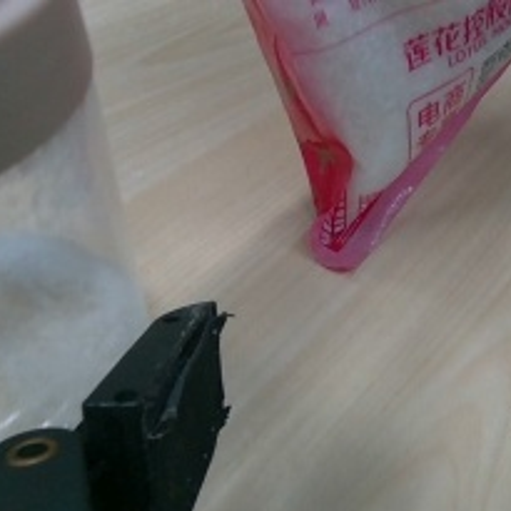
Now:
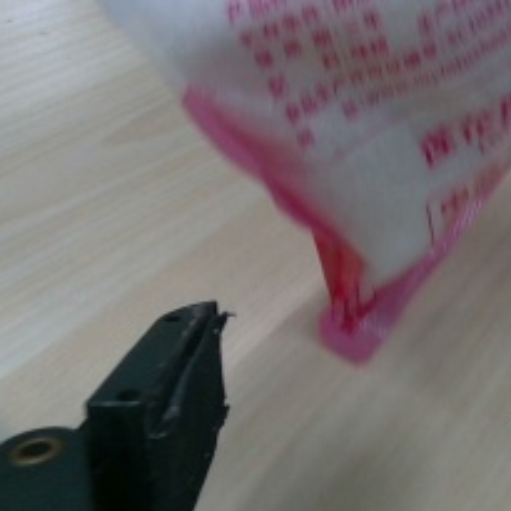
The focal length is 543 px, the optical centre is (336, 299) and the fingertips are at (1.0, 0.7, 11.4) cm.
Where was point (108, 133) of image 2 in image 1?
[144, 55]
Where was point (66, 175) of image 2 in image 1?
[109, 87]
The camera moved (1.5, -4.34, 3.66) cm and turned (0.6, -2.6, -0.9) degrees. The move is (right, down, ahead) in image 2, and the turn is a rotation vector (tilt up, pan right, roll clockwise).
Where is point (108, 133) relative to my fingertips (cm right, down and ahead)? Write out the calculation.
Match in image 1: (144, 55)
Lens distortion: small
With the camera's turn undone = (144, 55) rotated by (-0.6, 2.6, 0.9) degrees = (176, 63)
Disparity in y = 63 - 133 = -70 px
Pixels from centre = 63 - 299 = -236 px
Depth = (focal length * move down - pixels from centre * move ahead) / disparity = (543 * (-4.34) - (-236) * 3.66) / (-70) = (-2356.62 - (-863.76)) / (-70) = -1492.86 / (-70) = 21.3 cm
Right of the camera = (x - centre x) * depth / focal length = (108 - 336) * 21.3 / 543 = -8.9 cm
Down from the camera = (y - centre y) * depth / focal length = (133 - 299) * 21.3 / 543 = -6.5 cm
From the fingertips = (right, down, depth) - fingertips = (-8.9, -6.5, 21.3) - (1.0, 0.7, 11.4) = (-9.9, -7.2, 9.9) cm
Between the fingers? no
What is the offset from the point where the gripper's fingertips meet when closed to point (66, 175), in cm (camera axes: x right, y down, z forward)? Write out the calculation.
Match in image 1: (109, 87)
Lens distortion: small
With the camera's turn undone = (109, 87) rotated by (-0.6, 2.6, 0.9) degrees = (141, 94)
Disparity in y = 94 - 175 = -81 px
Pixels from centre = 94 - 299 = -205 px
Depth = (focal length * move down - pixels from centre * move ahead) / disparity = (543 * (-4.34) - (-205) * 3.66) / (-81) = (-2356.62 - (-750.3)) / (-81) = -1606.32 / (-81) = 19.8 cm
Right of the camera = (x - centre x) * depth / focal length = (66 - 336) * 19.8 / 543 = -9.8 cm
Down from the camera = (y - centre y) * depth / focal length = (175 - 299) * 19.8 / 543 = -4.5 cm
From the fingertips = (right, down, depth) - fingertips = (-9.8, -4.5, 19.8) - (1.0, 0.7, 11.4) = (-10.8, -5.2, 8.4) cm
Between the fingers? no
